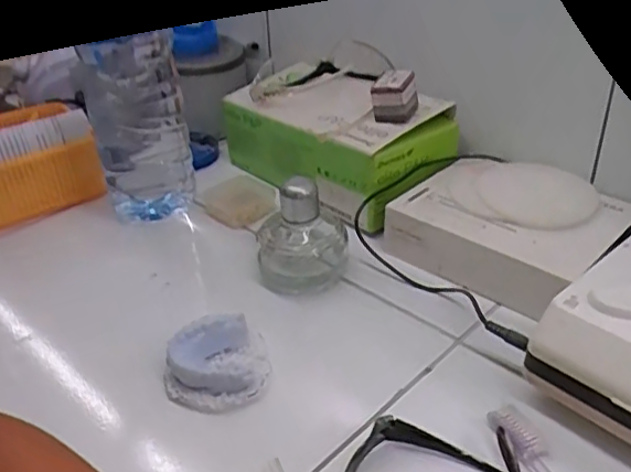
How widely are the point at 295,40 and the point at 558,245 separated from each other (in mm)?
385

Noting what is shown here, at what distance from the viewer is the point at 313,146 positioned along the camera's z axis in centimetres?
56.8

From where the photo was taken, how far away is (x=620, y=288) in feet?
1.322

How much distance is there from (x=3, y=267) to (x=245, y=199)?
234mm

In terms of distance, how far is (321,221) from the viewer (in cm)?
50.3

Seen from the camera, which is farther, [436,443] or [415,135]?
[415,135]

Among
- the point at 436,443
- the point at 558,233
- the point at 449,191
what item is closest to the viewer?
the point at 436,443

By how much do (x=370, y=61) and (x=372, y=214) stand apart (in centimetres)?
19.7

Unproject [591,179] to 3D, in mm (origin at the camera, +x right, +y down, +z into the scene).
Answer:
(239, -49, 554)

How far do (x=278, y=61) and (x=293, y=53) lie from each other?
2.3 centimetres

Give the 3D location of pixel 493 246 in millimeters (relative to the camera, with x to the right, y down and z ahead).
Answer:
(137, 8, 494)

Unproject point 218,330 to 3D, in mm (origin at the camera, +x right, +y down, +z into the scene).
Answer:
(-68, 66, 449)

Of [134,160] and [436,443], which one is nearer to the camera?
[436,443]

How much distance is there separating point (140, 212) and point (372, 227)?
0.773ft

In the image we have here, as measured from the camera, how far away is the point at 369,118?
580 millimetres

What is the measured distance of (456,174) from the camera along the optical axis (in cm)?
56.9

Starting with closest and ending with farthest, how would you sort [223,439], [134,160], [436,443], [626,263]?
[436,443]
[626,263]
[134,160]
[223,439]

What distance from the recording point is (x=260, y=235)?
0.526 metres

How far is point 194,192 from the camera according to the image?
2.137 feet

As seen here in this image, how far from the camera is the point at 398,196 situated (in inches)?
21.57

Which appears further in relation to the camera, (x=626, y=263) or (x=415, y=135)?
(x=415, y=135)

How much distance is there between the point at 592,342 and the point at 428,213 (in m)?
0.181

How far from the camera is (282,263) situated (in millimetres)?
520
